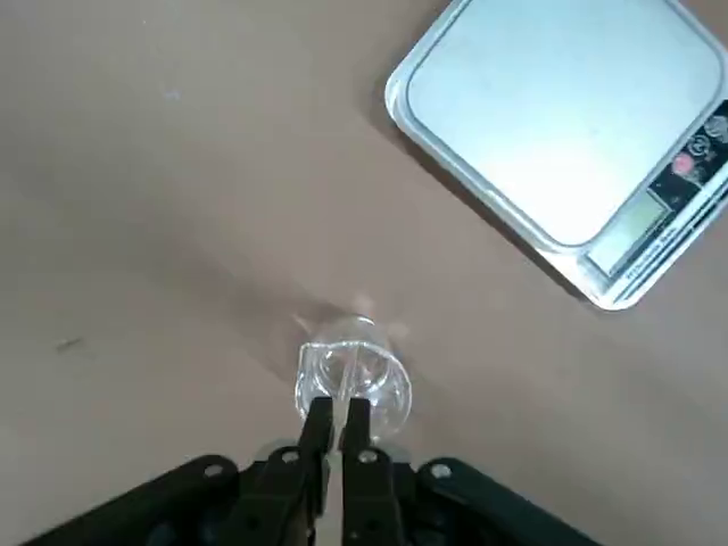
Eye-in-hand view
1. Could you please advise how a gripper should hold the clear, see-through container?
Gently, keeping it upright
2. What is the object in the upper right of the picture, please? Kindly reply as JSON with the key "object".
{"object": "digital scale"}
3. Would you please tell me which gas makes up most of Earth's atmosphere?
Nitrogen
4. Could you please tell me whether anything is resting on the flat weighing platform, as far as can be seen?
The visible part of the platform is empty.
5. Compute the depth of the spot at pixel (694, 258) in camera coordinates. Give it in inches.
~11.5 inches.
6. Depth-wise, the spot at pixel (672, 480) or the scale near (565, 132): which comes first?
The scale near (565, 132).
